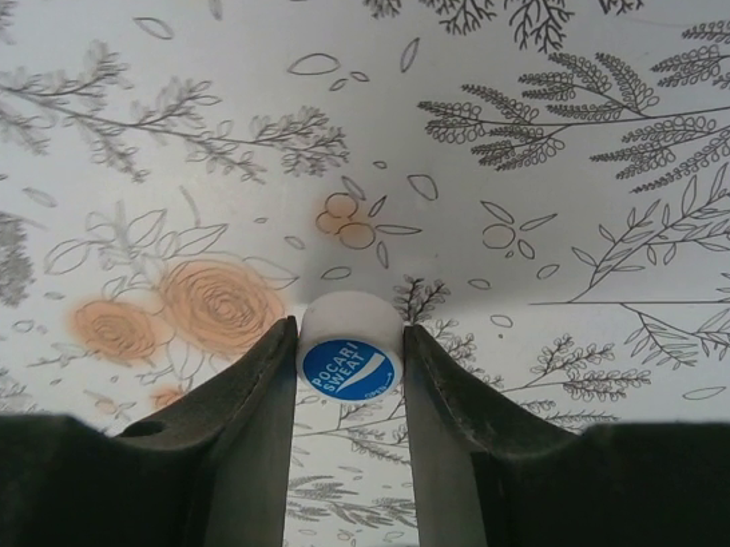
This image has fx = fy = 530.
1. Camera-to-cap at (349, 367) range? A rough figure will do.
14 cm
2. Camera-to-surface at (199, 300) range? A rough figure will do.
16 cm
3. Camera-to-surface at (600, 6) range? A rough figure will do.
10 cm
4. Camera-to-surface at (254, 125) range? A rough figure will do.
12 cm
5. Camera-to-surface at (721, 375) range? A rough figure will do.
16 cm
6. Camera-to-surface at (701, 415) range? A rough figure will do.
17 cm
